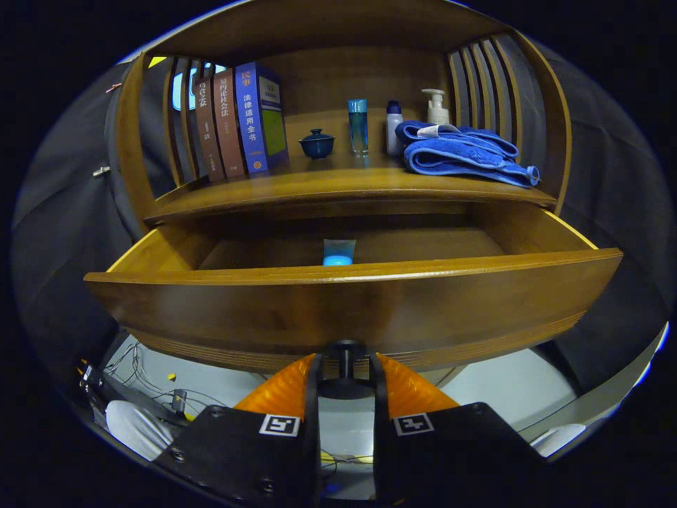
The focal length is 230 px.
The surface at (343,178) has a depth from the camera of 0.256 m.
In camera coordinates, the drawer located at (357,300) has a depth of 0.116 m.
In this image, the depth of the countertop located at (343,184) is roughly 0.233 m.
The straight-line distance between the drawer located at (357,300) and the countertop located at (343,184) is 0.162 m.
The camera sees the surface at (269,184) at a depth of 0.268 m.
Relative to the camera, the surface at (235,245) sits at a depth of 0.369 m.
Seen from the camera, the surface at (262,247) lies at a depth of 0.353 m.
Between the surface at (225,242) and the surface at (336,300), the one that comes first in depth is the surface at (336,300).
